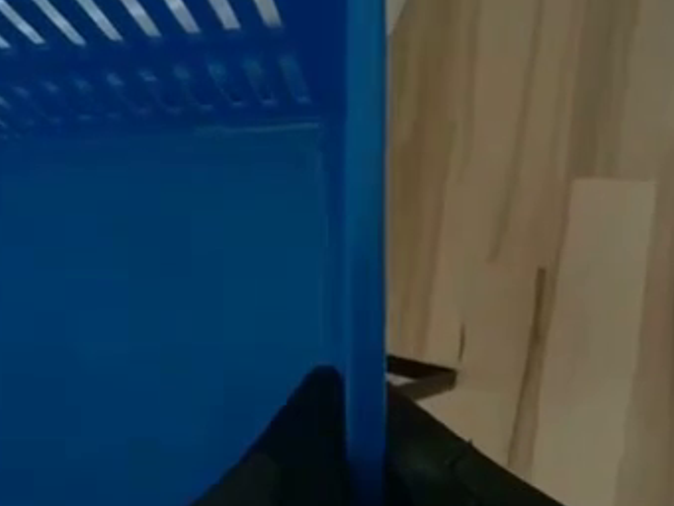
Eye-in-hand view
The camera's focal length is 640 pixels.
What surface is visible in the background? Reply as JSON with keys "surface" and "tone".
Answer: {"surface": "wood planks", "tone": "light brown"}
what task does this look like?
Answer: grasping or moving a basket
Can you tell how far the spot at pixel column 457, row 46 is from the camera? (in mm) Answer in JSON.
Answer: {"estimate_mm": 393}
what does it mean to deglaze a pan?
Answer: adding liquid to loosen the browned bits
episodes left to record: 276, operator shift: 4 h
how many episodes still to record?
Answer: 276 episodes
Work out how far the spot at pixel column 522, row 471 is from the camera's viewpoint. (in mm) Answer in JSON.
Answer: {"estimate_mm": 359}
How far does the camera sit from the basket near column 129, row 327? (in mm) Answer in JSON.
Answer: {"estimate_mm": 181}
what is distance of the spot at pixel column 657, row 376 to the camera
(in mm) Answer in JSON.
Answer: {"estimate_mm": 334}
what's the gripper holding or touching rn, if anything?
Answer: It looks to be gripping the side wall of a blue plastic basket.
